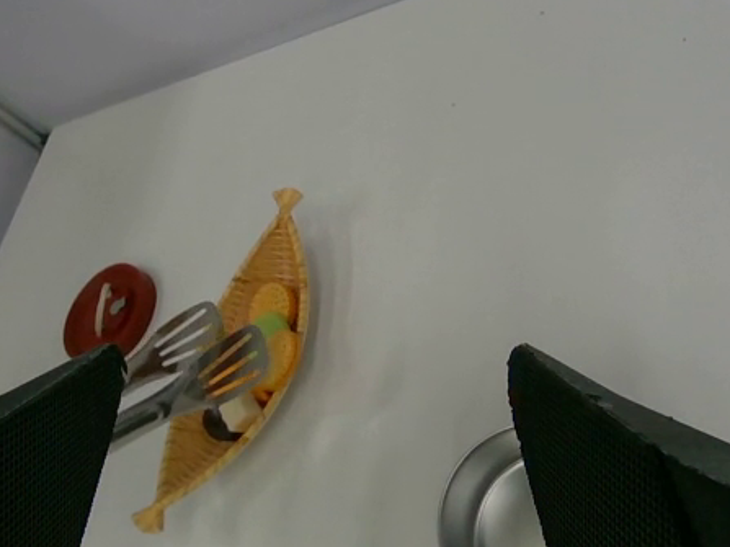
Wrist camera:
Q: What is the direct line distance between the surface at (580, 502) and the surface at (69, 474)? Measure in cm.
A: My estimate is 9 cm.
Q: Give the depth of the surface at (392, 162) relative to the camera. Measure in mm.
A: Looks like 576 mm.
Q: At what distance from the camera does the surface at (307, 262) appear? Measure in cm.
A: Estimated at 57 cm.
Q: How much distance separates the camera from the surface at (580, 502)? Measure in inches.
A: The camera is 4 in from the surface at (580, 502).
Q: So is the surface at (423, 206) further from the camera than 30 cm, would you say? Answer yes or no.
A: Yes
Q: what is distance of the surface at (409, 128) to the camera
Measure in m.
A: 0.59 m or so.
